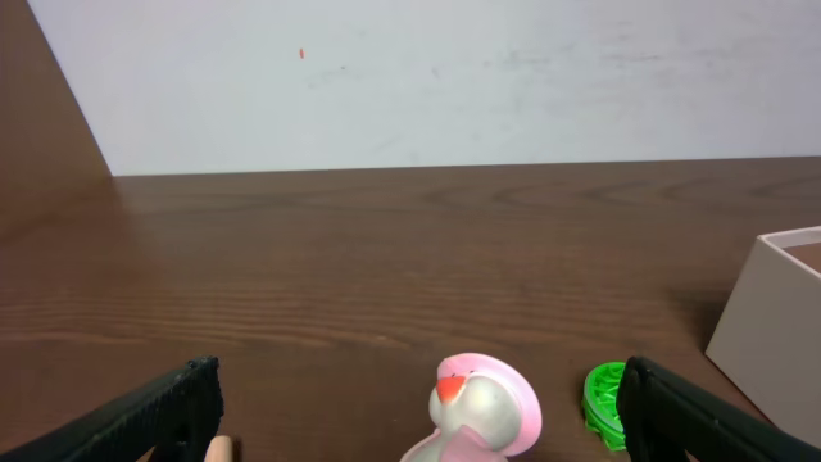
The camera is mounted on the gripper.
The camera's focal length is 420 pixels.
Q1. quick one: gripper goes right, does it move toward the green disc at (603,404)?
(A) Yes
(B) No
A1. (A) Yes

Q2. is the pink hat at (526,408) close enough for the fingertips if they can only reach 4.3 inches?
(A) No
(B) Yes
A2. (A) No

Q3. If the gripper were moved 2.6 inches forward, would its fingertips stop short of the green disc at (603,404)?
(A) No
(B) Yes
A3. (B) Yes

